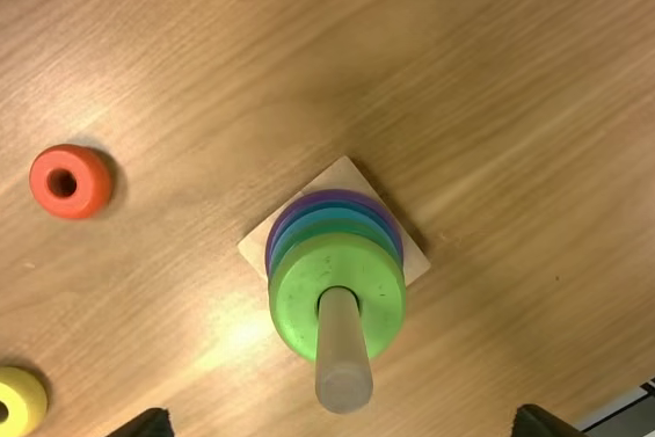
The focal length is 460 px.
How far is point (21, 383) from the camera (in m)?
0.289
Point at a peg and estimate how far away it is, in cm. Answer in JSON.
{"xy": [343, 356], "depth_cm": 11.5}
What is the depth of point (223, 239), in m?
0.286
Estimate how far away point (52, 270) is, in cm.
28.8
